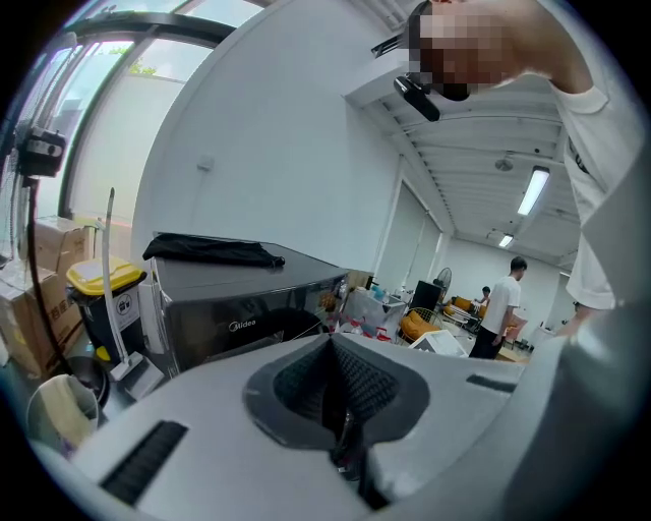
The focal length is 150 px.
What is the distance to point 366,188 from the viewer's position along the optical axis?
1594 mm

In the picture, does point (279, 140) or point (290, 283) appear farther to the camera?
point (279, 140)

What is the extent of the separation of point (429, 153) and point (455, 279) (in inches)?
172.45

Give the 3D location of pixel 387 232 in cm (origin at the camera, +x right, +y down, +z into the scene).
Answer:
(81.3, -33.2, 198.0)

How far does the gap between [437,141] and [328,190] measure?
5.779 feet

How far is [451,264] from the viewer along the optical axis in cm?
440.4

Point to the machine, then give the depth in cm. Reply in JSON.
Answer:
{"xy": [245, 304], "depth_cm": 21.3}

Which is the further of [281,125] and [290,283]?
[281,125]

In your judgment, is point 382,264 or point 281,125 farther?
point 382,264

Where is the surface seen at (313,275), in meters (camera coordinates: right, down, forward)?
(-0.036, 0.051, 0.423)

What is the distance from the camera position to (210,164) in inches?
29.09

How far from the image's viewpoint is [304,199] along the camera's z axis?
1.192 meters

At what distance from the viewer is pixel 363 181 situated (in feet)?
5.034

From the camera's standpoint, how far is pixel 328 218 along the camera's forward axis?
1377 mm

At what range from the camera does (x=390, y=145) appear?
1.664 meters

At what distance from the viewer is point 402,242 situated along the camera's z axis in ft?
9.045

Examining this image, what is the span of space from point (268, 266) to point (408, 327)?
189.4 cm

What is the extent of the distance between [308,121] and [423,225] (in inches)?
131.53
